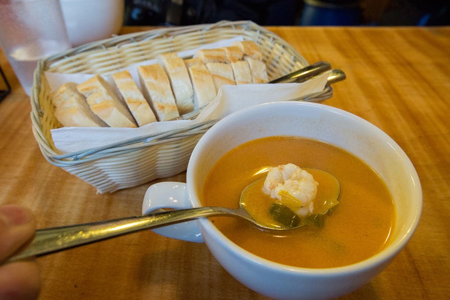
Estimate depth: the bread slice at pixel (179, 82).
35.3 cm
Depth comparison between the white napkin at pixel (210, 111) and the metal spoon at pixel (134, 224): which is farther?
The white napkin
